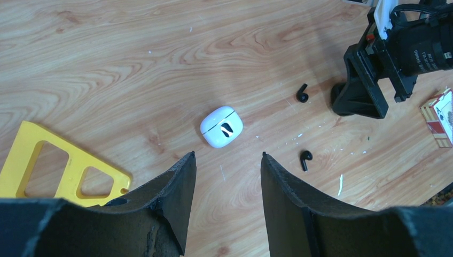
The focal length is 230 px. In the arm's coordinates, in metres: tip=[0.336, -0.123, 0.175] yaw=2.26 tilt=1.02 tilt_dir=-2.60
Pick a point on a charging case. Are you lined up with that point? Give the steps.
Charging case: pixel (222, 126)
Going straight down, the gripper lands at: (198, 156)
Offset right in the image ≈ 0.026 m
Offset up in the image ≈ 0.039 m
Image right, in the arm's axes = (cos(yaw), sin(yaw)) = (cos(2.26), sin(2.26)) = (-0.636, 0.772)
Image up, in the arm's axes = (-sin(yaw), cos(yaw)) = (-0.772, -0.636)
Move = offset right × image right + offset up × image up = 0.026 × (-0.636, 0.772) + 0.039 × (-0.772, -0.636) = (-0.047, -0.005) m
Goal = tip + move = (0.336, -0.123) + (-0.047, -0.005) = (0.289, -0.128) m
Distance to move = √((-0.047)² + (-0.005)²) = 0.047 m
Lined up (within 0.02 m)? 0.047 ≥ 0.02, so no
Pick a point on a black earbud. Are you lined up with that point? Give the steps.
Black earbud: pixel (302, 96)
Going straight down, the gripper lands at: (198, 156)
Offset right in the image ≈ 0.154 m
Offset up in the image ≈ 0.092 m
Image right, in the arm's axes = (cos(yaw), sin(yaw)) = (cos(2.26), sin(2.26)) = (-0.636, 0.772)
Image up, in the arm's axes = (-sin(yaw), cos(yaw)) = (-0.772, -0.636)
Move = offset right × image right + offset up × image up = 0.154 × (-0.636, 0.772) + 0.092 × (-0.772, -0.636) = (-0.169, 0.060) m
Goal = tip + move = (0.336, -0.123) + (-0.169, 0.060) = (0.167, -0.063) m
Distance to move = √((-0.169)² + 0.060²) = 0.179 m
Lined up (within 0.02 m)? 0.179 ≥ 0.02, so no
